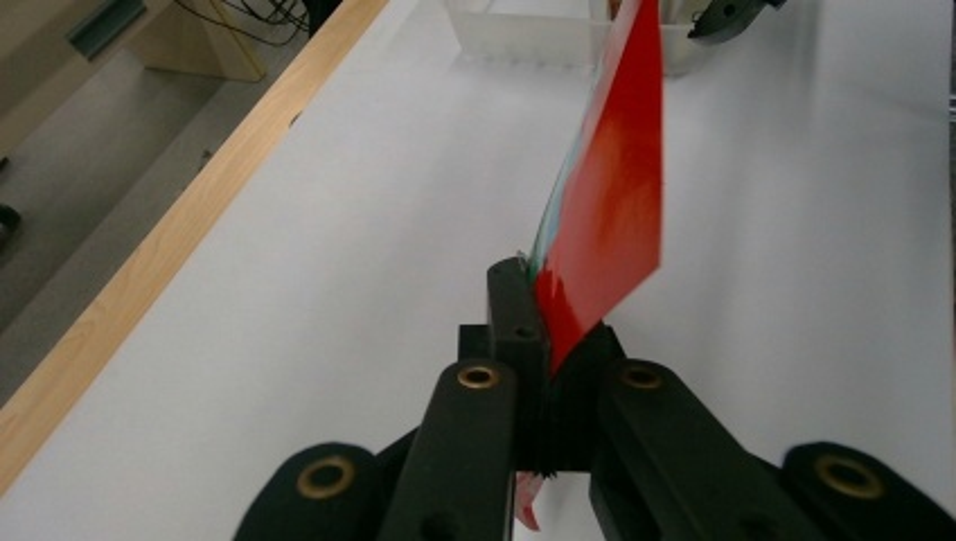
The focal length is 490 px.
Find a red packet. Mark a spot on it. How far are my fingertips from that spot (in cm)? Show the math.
Where the fingertips would meet: at (520, 302), depth ≈ 11.4 cm
Red packet: at (596, 253), depth ≈ 7.6 cm
Forward = object depth - fingertip depth = 7.6 - 11.4 = -3.8 cm
Right of the fingertips ≈ 0.9 cm
Down from the fingertips ≈ -1.0 cm
Total distance = sqrt(forward^2 + right^2 + down^2) = sqrt((-3.8)^2 + 0.9^2 + (-1.0)^2) = 4.0 cm
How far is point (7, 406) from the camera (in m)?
0.379
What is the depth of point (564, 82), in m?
0.410
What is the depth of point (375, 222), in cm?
37.4
